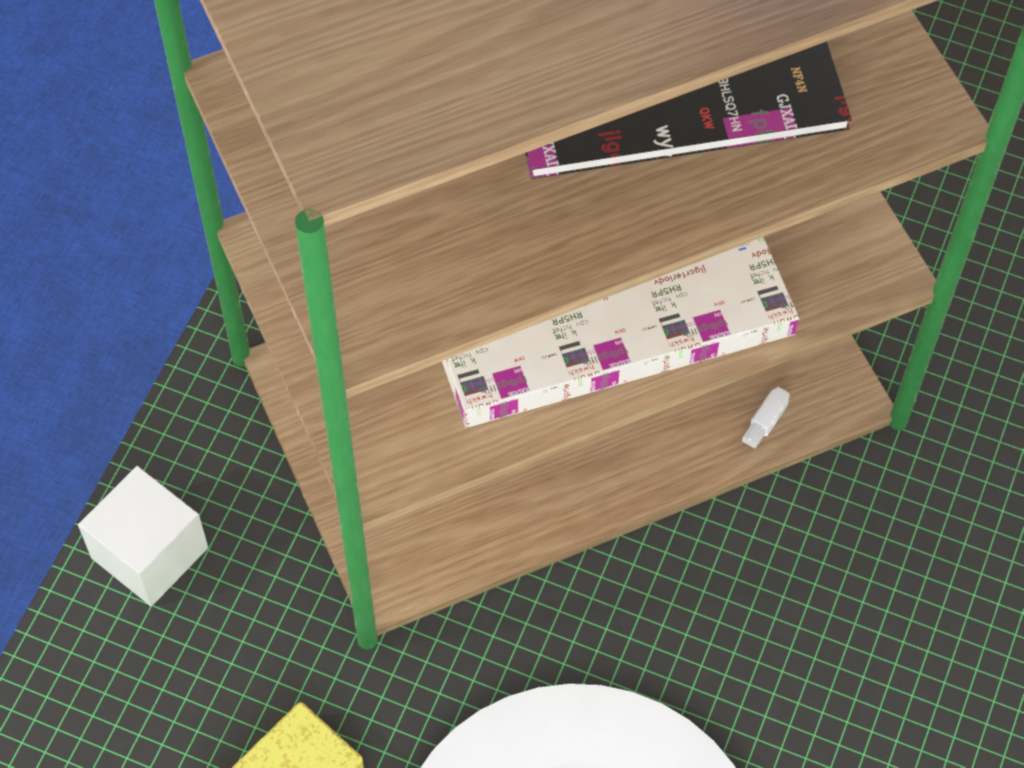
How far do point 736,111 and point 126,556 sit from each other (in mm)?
543

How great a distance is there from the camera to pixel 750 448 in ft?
5.38

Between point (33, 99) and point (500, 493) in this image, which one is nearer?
point (500, 493)

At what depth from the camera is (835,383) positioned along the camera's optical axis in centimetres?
166.7

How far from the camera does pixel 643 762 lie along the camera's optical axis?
152.5 centimetres

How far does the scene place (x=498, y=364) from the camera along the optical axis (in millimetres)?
1436

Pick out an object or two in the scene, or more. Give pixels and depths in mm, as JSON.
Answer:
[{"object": "cube", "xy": [143, 535], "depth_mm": 1547}]

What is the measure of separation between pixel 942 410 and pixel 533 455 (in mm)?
394

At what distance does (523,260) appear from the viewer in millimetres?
1289

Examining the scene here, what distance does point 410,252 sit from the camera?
4.235 ft

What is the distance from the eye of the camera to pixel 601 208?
1.31m

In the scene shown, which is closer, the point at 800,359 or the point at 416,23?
the point at 416,23

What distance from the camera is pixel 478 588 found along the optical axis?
5.198ft

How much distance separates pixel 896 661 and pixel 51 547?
4.073ft

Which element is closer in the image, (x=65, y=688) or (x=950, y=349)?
(x=65, y=688)

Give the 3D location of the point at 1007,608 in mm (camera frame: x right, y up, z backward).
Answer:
(361, -164, -1590)

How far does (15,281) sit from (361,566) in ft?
4.47

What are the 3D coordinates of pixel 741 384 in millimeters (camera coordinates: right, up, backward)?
(175, 0, -1666)
